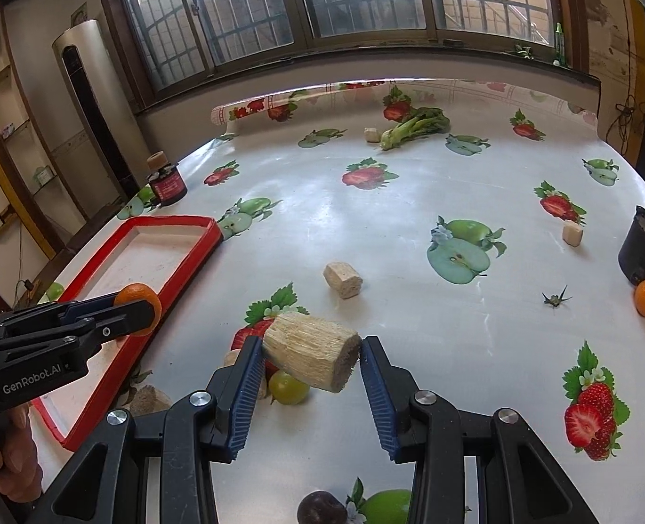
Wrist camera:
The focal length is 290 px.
Q1. please estimate depth for the spot at pixel column 169, row 139
A1. approx. 1766 mm

Q2. Does the spot at pixel column 353, row 353 sit beyond the 200 mm mark from the camera?
A2. no

Q3. From where the camera sits, does the spot at pixel column 429, row 195 lie nearer than the spot at pixel column 73, row 251?
A3. yes

Q4. what's the real distance the spot at pixel column 512, row 384 to the spot at pixel column 314, row 157
A4. approx. 415 mm

Q5. Depth of the spot at pixel column 314, row 157 from the viewer?
A5. approx. 451 mm

